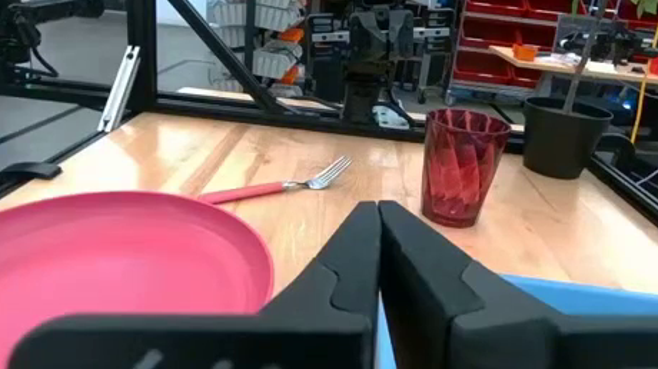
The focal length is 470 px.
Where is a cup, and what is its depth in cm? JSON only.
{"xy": [465, 135], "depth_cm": 45.4}
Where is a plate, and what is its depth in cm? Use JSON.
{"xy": [132, 252], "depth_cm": 38.5}
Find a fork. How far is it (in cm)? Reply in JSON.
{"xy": [325, 178], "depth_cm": 57.1}
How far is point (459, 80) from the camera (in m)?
3.965
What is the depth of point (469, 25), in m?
3.863
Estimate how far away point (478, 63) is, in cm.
393.9
